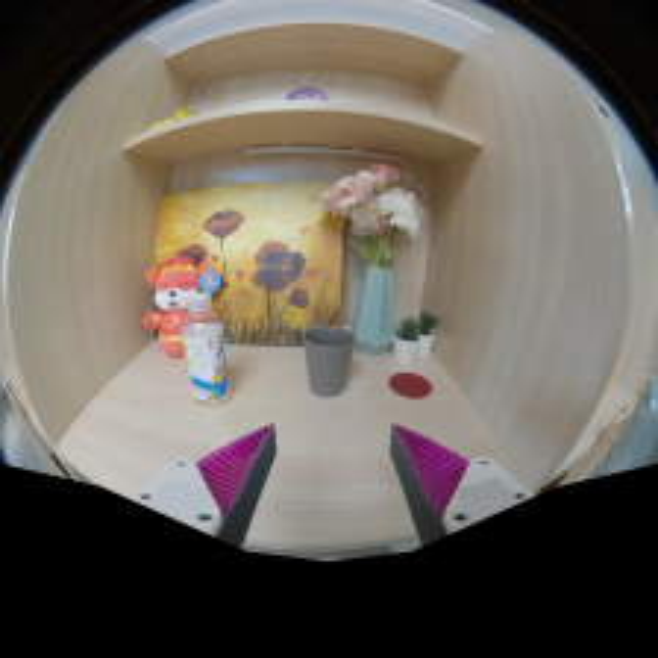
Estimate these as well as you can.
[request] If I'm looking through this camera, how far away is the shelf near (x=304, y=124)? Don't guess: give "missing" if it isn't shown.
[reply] about 38.4 centimeters
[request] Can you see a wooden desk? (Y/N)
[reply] Y
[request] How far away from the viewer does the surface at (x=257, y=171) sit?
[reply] about 55.9 centimeters
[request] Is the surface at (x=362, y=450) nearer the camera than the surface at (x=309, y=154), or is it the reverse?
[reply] the surface at (x=362, y=450)
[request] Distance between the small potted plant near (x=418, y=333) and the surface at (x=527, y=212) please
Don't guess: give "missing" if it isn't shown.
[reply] about 35.7 centimeters
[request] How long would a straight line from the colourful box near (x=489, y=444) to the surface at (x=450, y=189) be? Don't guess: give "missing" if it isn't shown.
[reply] missing
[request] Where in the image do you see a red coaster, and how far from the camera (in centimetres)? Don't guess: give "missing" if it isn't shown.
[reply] (x=409, y=383), 48.8 centimeters
